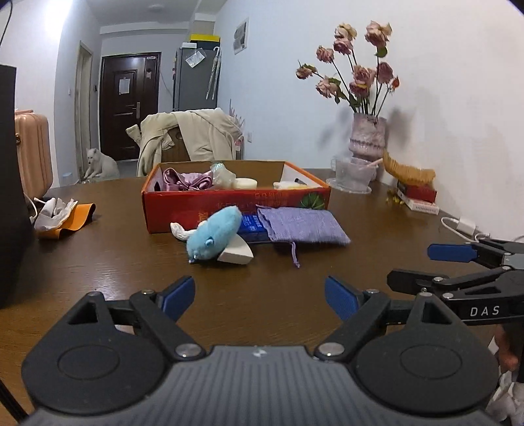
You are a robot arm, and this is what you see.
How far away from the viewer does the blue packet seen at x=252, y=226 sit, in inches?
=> About 14.4 in from the camera.
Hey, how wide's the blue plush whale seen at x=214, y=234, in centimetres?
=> Approximately 4.1 cm.
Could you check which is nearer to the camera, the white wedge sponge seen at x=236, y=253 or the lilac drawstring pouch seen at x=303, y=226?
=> the white wedge sponge
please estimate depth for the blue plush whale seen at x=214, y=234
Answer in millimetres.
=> I'd estimate 288 mm.
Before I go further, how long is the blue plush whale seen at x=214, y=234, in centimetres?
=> 8.7 cm, roughly.
